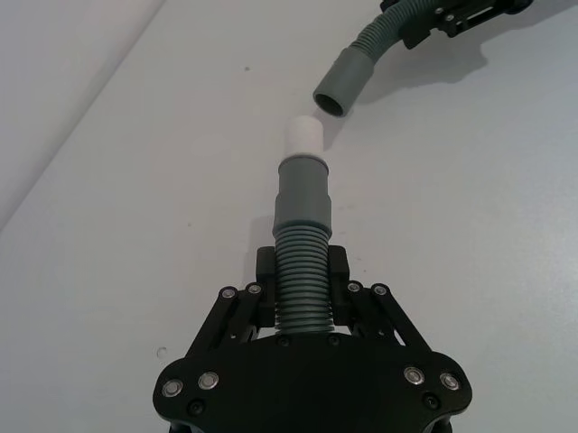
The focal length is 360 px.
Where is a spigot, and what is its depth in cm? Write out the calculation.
Position in the image: (304, 136)
Opposite edges: (285, 137), (322, 137)
Apparent span = 322 - 285 = 37 px
True span ≈ 1.8 cm
Distance from the camera = focal length × true span / apparent span = 360 × 1.8 / 37 = 17.5 cm
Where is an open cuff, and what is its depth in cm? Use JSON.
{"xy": [343, 83], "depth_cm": 22.8}
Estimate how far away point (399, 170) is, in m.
0.243
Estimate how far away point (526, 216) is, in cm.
21.3
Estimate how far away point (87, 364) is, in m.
0.199
